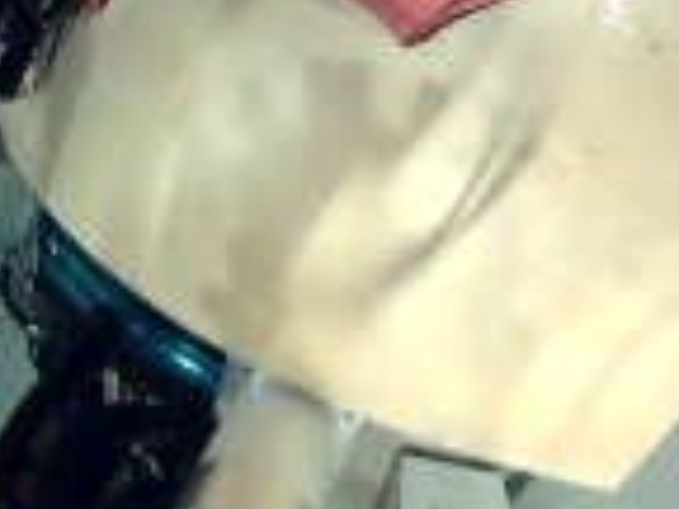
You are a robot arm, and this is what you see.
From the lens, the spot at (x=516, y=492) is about 102 centimeters away.
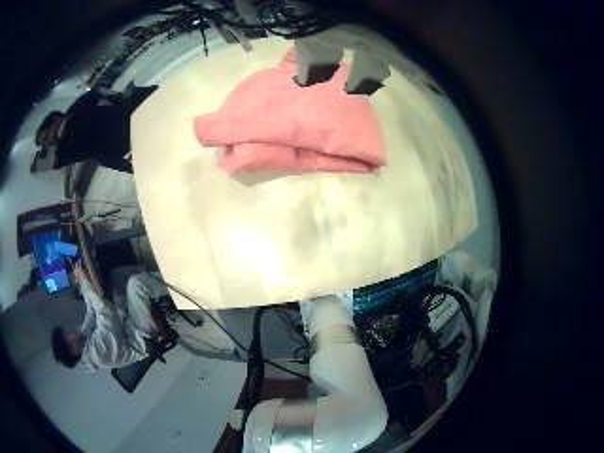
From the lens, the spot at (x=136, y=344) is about 74 centimeters away.
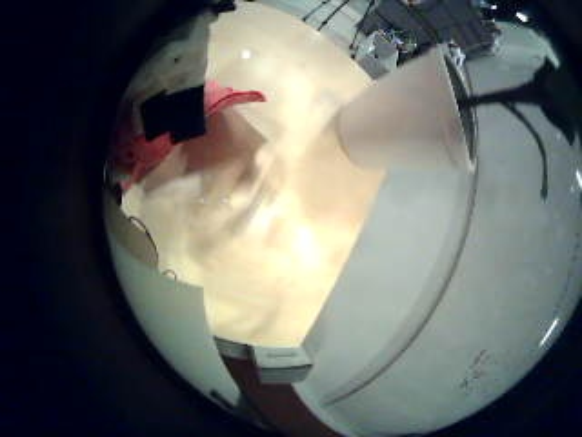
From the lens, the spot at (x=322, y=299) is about 27 centimeters away.
